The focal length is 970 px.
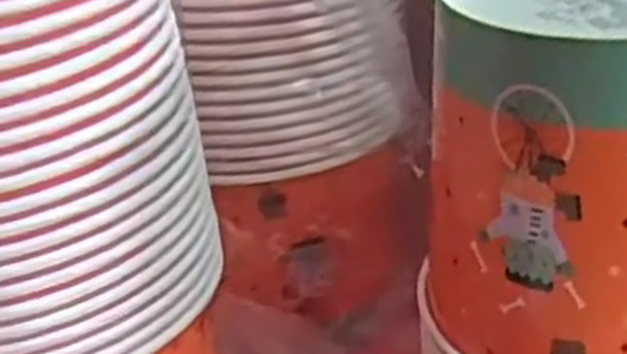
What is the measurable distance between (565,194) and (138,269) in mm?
188

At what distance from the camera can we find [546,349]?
337mm

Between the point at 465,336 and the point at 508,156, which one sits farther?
the point at 465,336

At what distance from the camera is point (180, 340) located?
16.34 inches

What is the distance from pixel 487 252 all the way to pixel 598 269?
4.3 centimetres

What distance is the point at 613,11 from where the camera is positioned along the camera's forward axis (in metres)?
0.340

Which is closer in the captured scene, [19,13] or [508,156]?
[508,156]

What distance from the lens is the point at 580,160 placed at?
0.305 metres

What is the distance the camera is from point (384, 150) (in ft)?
1.674

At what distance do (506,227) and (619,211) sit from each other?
0.137ft

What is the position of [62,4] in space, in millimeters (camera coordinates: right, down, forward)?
(-94, -64, 391)

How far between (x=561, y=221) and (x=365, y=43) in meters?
0.183

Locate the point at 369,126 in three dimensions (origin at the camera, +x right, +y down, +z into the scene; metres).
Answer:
(0.029, -0.026, 0.496)

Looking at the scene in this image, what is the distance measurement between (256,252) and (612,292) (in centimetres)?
24.8

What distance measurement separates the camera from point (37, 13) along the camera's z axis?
389 millimetres

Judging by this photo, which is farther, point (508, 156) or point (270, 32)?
point (270, 32)

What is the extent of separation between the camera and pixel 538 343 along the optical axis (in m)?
0.338

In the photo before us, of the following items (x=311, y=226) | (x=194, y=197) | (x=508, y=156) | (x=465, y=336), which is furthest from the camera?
(x=311, y=226)

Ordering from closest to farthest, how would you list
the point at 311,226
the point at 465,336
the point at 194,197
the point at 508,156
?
the point at 508,156 → the point at 465,336 → the point at 194,197 → the point at 311,226

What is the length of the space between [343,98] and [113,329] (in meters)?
0.160

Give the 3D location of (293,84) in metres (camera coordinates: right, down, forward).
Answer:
(-0.009, -0.044, 0.472)

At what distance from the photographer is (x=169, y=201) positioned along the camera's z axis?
42.3 centimetres

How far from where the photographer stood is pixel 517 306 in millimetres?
339
